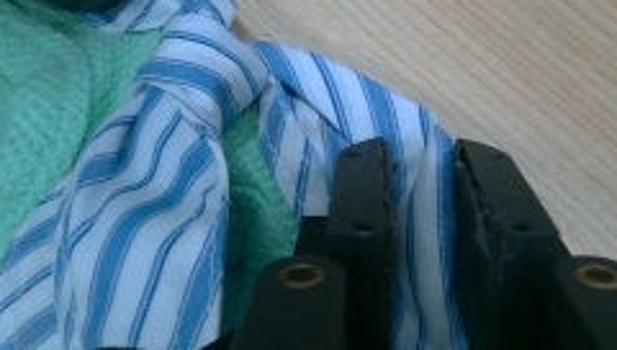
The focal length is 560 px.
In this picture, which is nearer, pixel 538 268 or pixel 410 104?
pixel 538 268

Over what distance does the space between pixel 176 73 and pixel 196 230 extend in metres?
0.03

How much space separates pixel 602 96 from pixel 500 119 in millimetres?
22

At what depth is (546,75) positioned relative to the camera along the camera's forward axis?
114 millimetres

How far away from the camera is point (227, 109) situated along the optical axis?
0.310ft

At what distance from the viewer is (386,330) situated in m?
0.07

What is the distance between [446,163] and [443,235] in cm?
1.2

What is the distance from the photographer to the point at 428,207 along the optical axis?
88 mm

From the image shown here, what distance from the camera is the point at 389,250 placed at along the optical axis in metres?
0.07

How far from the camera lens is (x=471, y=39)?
12.0 centimetres

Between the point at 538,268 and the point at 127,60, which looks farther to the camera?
the point at 127,60

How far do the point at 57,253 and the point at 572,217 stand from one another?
9.1cm

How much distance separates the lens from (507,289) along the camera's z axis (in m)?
0.07

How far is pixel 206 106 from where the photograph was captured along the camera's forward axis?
0.298ft

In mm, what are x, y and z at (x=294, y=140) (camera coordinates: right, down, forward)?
(-2, -6, 96)

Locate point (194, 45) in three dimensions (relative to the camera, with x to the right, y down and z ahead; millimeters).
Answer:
(-19, -22, 94)

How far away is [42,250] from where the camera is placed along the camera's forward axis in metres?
0.09

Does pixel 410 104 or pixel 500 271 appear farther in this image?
pixel 410 104

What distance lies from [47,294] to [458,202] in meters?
0.06

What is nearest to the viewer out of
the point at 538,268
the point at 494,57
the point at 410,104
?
the point at 538,268

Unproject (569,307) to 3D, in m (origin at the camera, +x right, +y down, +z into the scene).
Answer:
(0.029, 0.015, 0.061)

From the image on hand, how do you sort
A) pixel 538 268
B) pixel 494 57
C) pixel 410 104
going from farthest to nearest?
pixel 494 57 > pixel 410 104 > pixel 538 268

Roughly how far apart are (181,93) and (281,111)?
0.02 m
